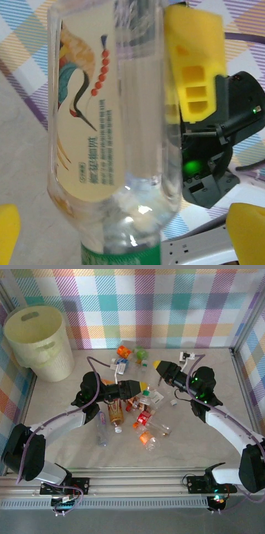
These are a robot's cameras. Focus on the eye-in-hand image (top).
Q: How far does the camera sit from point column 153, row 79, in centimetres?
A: 8.7 cm
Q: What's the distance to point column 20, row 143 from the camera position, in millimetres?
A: 505 mm
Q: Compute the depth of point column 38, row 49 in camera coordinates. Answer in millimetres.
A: 642 mm
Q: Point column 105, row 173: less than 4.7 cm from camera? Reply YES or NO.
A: NO
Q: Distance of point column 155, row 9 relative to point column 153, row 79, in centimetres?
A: 2.9 cm
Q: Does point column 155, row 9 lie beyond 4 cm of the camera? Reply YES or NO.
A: YES
